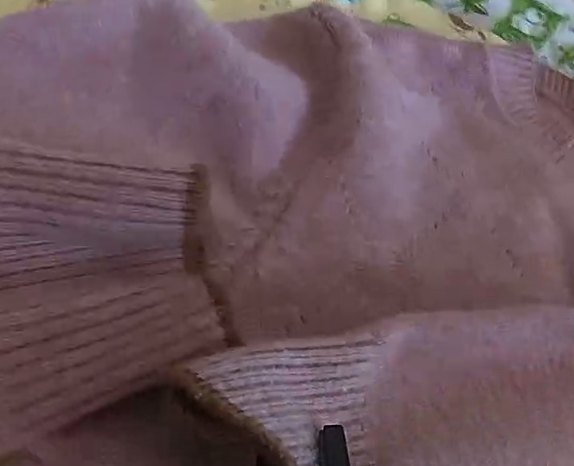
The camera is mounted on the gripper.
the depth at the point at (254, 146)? Roughly 16.9 centimetres
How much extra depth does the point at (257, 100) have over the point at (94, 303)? Roughly 4.6 centimetres
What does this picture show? It shows a close view of a pinkish knitted sweater with ribbed edges, lying on a colourful patterned fabric.
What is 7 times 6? 7 times 6 is 42.
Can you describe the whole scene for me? A dusty pink knitted garment fills almost all of my view, with ribbed bands at the left and lower middle and a ribbed neckline at the upper right. Behind it, along the top edge, there is a patterned surface in yellow, white and green. A small dark tip pokes in at the bottom edge, probably part of my gripper.
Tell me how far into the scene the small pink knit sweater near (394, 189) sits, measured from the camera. Roughly 17.3 centimetres
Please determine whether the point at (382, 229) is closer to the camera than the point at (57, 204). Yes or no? No
